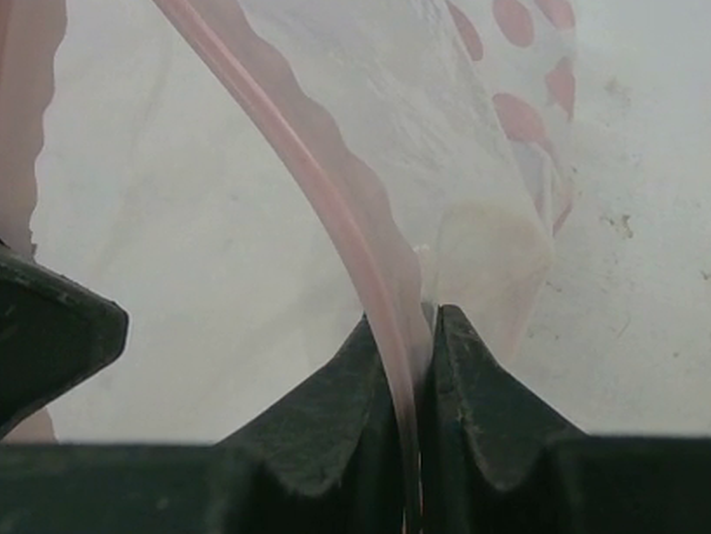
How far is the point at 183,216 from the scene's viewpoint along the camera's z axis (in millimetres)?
481

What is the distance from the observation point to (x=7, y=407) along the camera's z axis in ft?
0.489

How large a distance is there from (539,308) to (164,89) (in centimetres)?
29.3

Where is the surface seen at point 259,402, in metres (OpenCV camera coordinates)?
(-0.051, 0.074, 0.428)

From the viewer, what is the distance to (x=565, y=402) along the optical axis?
15.78 inches

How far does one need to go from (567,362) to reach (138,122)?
318mm

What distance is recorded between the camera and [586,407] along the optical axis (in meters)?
0.398

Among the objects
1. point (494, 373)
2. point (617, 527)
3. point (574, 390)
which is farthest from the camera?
point (574, 390)

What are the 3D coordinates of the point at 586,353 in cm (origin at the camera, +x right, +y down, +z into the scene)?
(12.8, 4.8, 40.9)

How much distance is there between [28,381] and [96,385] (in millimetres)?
312

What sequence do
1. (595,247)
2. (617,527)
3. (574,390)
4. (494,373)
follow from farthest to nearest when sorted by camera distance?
(595,247)
(574,390)
(494,373)
(617,527)

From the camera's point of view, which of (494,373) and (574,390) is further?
(574,390)

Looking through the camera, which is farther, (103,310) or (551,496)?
(103,310)

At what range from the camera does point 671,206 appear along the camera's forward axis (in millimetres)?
434

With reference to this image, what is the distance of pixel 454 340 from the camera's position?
11.7cm

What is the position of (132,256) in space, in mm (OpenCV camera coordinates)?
(-134, -7, 476)

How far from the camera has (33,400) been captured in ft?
0.506

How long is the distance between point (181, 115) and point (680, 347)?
34.6 cm

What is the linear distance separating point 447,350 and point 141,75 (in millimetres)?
472

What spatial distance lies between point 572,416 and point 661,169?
16.3cm

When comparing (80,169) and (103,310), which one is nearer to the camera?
(103,310)

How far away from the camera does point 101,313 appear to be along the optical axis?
0.515 feet

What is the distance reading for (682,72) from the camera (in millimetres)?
468
